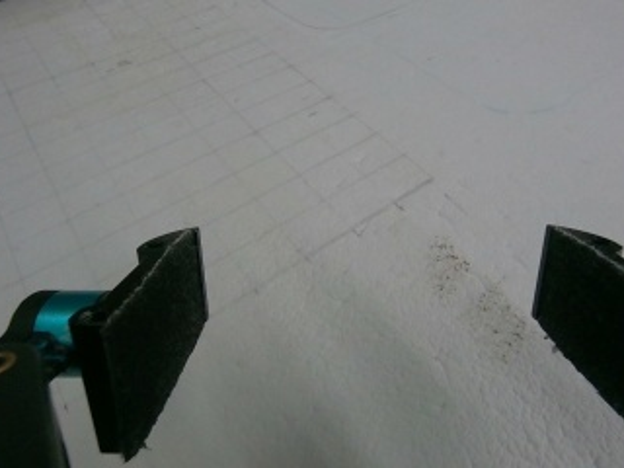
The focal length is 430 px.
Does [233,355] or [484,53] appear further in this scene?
[484,53]

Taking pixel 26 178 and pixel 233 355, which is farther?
pixel 26 178

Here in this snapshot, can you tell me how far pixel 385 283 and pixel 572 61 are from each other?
0.197 m

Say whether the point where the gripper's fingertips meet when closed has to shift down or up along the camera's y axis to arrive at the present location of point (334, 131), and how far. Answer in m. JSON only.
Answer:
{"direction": "up", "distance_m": 0.059}

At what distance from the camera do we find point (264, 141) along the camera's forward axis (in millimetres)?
213

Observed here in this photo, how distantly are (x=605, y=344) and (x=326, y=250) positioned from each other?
4.21 inches

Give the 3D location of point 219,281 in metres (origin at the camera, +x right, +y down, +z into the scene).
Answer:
(-0.036, 0.018, 0.165)

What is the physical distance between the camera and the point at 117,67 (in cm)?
25.9

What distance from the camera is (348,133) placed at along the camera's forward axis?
215 mm

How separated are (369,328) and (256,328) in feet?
0.132

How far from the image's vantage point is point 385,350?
146mm

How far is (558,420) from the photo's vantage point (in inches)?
5.10

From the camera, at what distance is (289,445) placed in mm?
129

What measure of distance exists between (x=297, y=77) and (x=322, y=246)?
0.122 m

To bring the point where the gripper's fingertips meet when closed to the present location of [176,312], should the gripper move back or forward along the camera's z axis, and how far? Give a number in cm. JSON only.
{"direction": "back", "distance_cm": 2.7}

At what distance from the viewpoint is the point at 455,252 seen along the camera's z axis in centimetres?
16.9

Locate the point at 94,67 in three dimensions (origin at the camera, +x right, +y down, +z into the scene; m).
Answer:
(-0.132, -0.101, 0.260)

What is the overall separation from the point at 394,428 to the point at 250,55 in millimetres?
225

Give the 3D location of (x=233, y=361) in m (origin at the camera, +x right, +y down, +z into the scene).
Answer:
(-0.027, 0.043, 0.145)

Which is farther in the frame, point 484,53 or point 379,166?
point 484,53

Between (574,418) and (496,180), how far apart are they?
0.338ft

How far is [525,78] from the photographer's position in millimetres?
238

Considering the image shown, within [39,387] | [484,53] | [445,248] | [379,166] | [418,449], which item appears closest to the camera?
[39,387]

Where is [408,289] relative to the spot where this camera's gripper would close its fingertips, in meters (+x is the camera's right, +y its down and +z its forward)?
(0.024, 0.015, 0.047)

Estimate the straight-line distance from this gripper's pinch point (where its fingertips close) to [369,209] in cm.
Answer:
7.5

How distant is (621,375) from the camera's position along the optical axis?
0.243 ft

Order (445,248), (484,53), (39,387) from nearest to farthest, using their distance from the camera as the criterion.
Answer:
(39,387) → (445,248) → (484,53)
